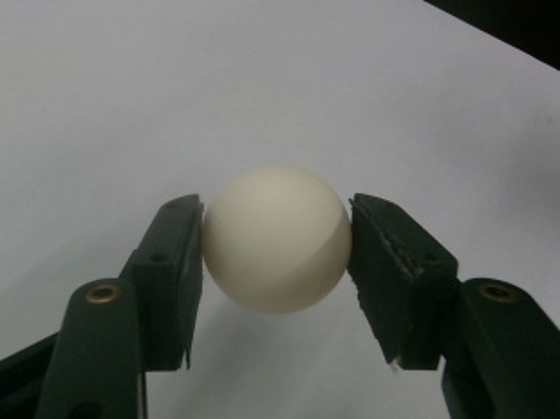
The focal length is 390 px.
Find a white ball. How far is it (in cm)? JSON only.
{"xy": [275, 239], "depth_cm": 7.8}
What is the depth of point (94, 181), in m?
0.173
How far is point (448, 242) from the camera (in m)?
0.195
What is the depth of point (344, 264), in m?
0.091
